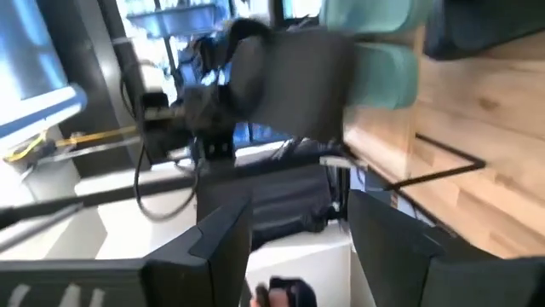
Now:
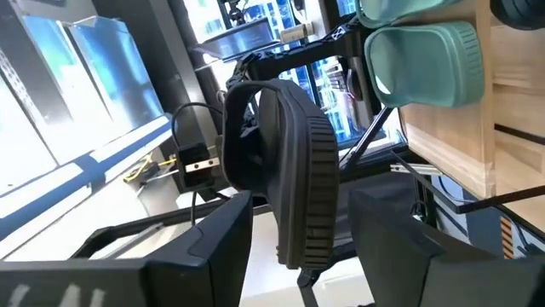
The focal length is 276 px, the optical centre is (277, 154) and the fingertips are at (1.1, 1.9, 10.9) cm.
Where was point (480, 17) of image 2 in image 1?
[416, 46]
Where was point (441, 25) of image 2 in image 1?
[389, 46]
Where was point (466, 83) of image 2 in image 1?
[406, 92]
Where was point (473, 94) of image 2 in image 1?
[408, 100]
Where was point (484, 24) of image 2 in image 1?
[419, 51]
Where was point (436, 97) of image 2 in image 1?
[383, 98]
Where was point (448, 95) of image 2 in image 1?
[393, 97]
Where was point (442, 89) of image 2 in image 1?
[389, 92]
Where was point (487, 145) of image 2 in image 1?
[410, 140]
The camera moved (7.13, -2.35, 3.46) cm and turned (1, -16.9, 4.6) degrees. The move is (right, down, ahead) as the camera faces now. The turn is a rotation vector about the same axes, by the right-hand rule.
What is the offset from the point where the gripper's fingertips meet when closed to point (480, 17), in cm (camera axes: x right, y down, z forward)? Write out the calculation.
Same point in image 1: (416, 46)
Lens distortion: small
Without the rotation = (416, 46) rotated by (-1, 16.9, -4.6) degrees = (526, 11)
Parallax in x = 526 - 480 = 46 px
Pixels from centre = 526 - 277 = 249 px
Depth = (focal length × move right - pixels from centre × move ahead) / parallax = (276 × 7.13 - 249 × 3.46) / 46 = (1967.88 - 861.54) / 46 = 1106.34 / 46 = 24.1 cm
Right of the camera ≈ 17.9 cm
Down from the camera ≈ -12.1 cm
Offset = (right, down, depth) - fingertips = (17.9, -12.1, 24.1) - (1.1, 1.9, 10.9) = (16.8, -14.0, 13.2) cm
Would the fingertips close on that exact spot? no
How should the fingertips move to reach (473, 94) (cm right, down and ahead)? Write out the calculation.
Same point in image 1: (408, 100)
Lens distortion: small
Without the rotation = (408, 100) rotated by (-1, 16.9, -4.6) degrees = (521, 78)
Parallax in x = 521 - 473 = 48 px
Pixels from centre = 521 - 277 = 244 px
Depth = (focal length × move right - pixels from centre × move ahead) / parallax = (276 × 7.13 - 244 × 3.46) / 48 = (1967.88 - 844.24) / 48 = 1123.64 / 48 = 23.4 cm
Right of the camera ≈ 16.8 cm
Down from the camera ≈ -5.2 cm
Offset = (right, down, depth) - fingertips = (16.8, -5.2, 23.4) - (1.1, 1.9, 10.9) = (15.7, -7.1, 12.5) cm
Would the fingertips close on that exact spot? no
